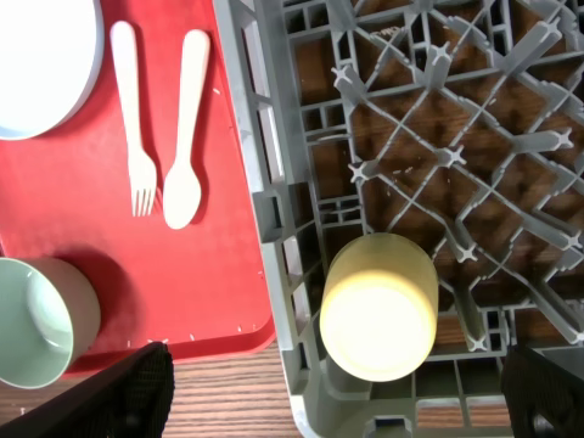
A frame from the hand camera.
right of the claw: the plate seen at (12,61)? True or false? false
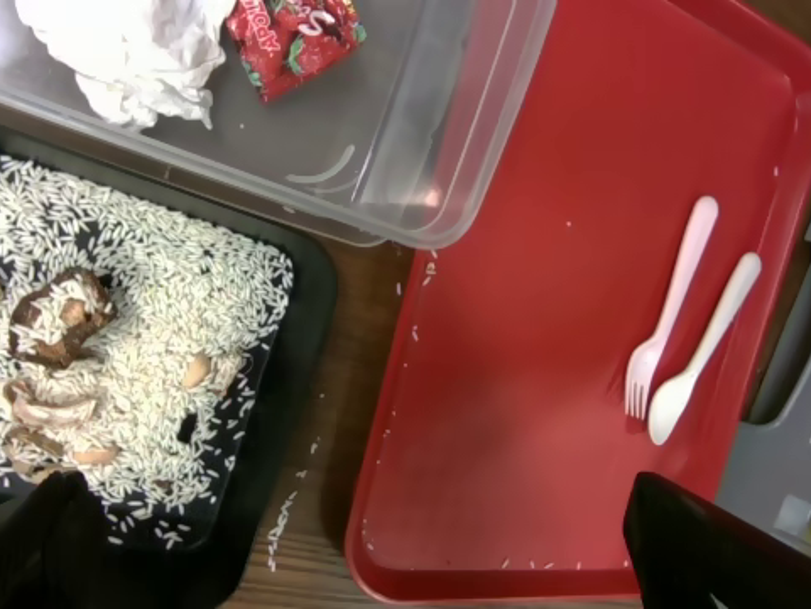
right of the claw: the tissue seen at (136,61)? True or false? false
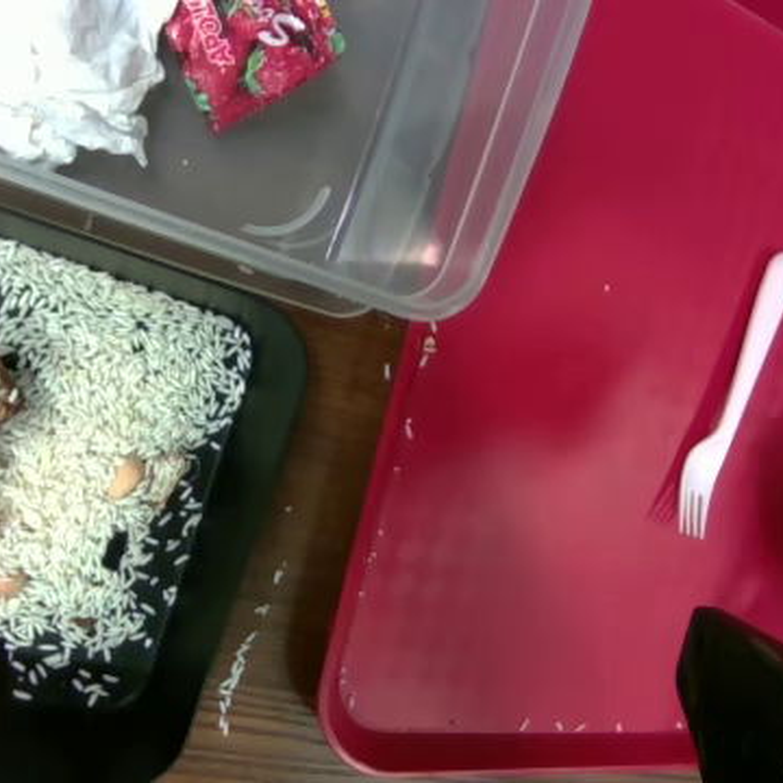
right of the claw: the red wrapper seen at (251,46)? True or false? false
